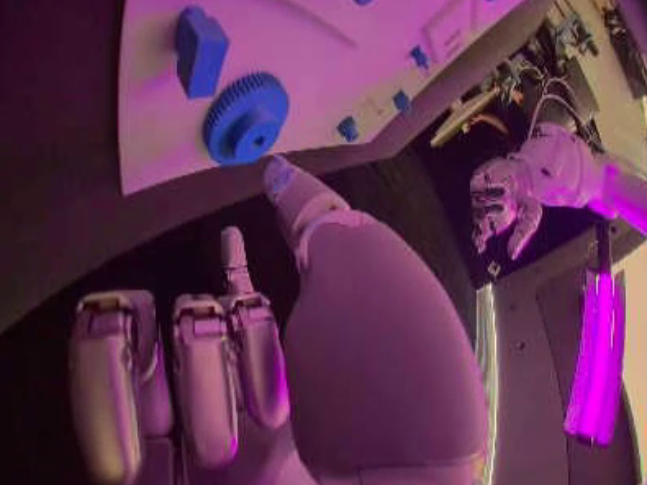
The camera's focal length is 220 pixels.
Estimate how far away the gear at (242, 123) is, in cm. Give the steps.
True size ≈ 5.6 cm
Edges: (210, 156), (281, 85)
Size in pixels = sqrt((281 - 210)^2 + (156 - 85)^2) = 100 px
Depth = focal length * true size / size in pixels = 220 * 5.6 / 100 = 12.3 cm
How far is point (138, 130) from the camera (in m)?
0.087
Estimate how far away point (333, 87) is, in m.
0.163
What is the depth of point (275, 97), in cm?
11.9
